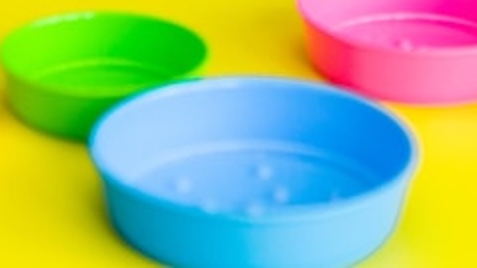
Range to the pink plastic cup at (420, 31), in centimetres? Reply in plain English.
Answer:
92.4 cm or so.
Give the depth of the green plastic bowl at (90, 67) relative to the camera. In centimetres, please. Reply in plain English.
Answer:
It's roughly 88.9 cm from the lens.
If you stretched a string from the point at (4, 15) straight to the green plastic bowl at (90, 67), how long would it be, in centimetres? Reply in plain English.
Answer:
~5.8 cm
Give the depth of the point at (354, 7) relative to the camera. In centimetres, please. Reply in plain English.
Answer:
92.9 cm or so.
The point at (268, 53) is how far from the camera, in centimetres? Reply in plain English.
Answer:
About 91.1 cm.
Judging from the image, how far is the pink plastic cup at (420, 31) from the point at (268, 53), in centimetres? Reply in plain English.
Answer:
Straight line: 5.2 cm.
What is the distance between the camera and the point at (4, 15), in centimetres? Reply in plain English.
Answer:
It's roughly 93.6 cm from the lens.
